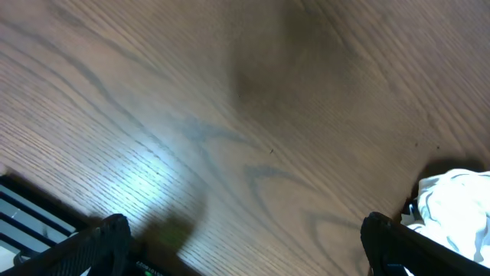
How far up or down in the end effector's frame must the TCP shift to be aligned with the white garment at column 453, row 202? 16.1 centimetres down
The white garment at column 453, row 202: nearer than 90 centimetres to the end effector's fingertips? yes
